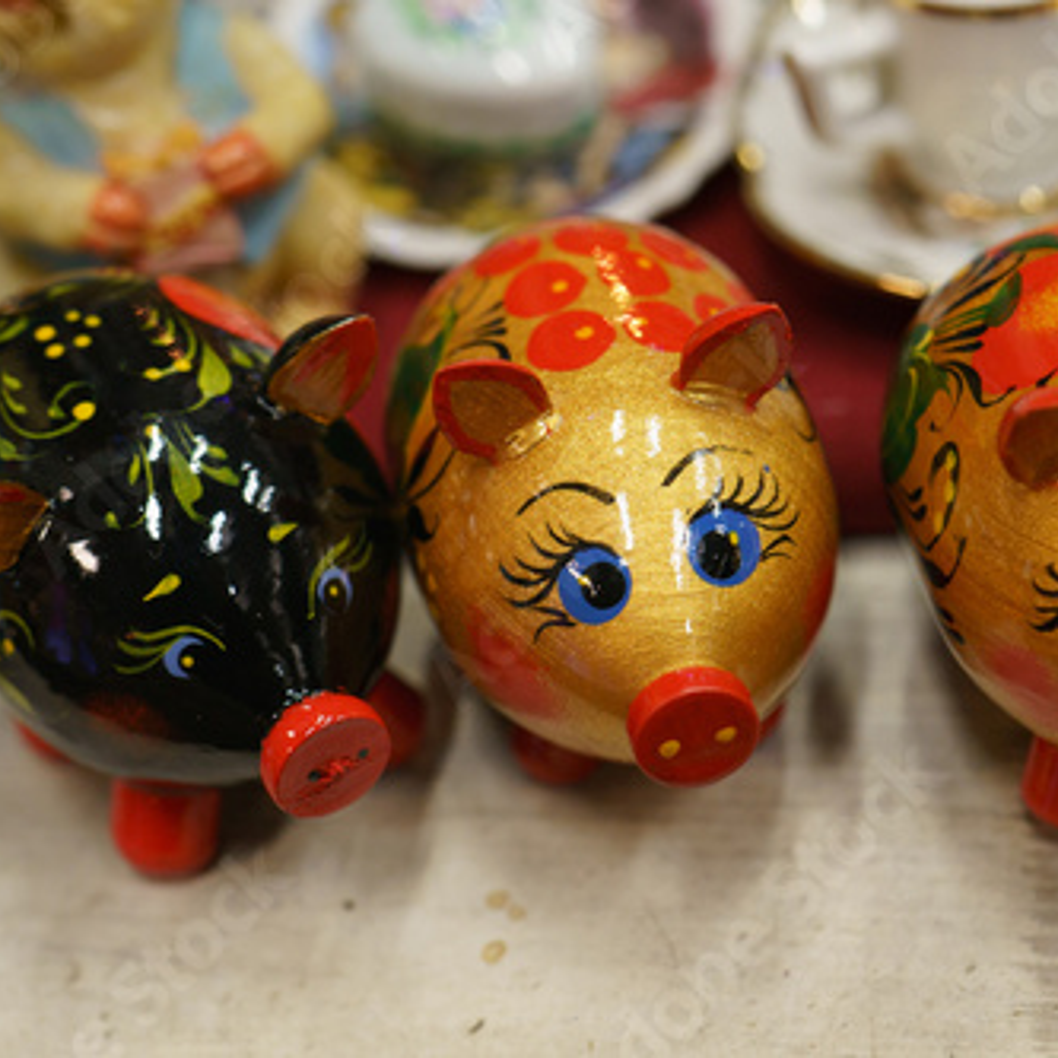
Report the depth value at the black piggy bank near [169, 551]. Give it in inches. It's 17.0 in away.
